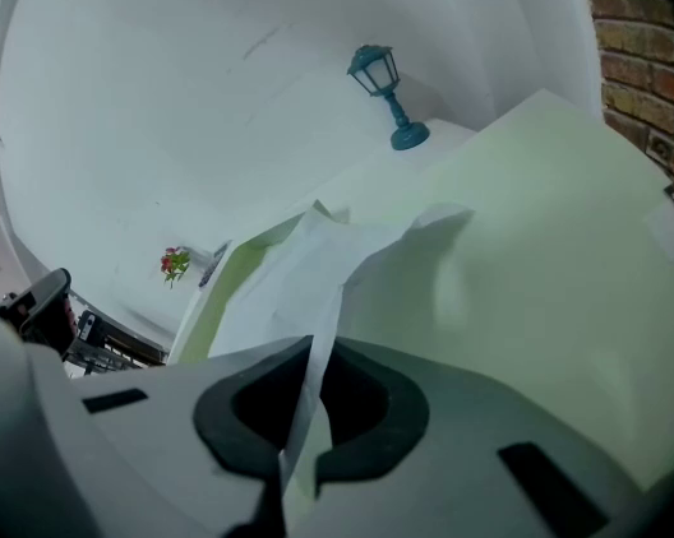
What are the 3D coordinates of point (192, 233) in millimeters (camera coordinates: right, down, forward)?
(-435, -98, 484)

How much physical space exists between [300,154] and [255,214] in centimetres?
19.6

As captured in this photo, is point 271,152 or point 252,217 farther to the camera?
point 252,217

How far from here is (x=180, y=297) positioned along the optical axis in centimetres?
73.1

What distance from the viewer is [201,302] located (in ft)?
0.919

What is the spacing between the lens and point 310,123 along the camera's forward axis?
0.312 meters

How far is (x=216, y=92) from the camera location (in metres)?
0.239

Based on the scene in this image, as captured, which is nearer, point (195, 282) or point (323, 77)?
point (323, 77)

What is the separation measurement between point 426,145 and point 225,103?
0.389m

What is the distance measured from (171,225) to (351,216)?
21.48 inches

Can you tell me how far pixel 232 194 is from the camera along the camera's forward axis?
410 millimetres

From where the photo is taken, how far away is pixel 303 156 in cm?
36.2

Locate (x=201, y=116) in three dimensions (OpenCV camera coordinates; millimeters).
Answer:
(-276, -308, 267)

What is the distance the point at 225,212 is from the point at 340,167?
31.7cm

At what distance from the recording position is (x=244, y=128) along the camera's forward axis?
303 millimetres

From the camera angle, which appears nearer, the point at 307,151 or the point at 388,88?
the point at 388,88

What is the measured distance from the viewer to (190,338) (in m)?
0.244

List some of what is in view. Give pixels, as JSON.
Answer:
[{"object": "paper", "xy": [295, 274]}, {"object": "green folder", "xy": [550, 242]}]
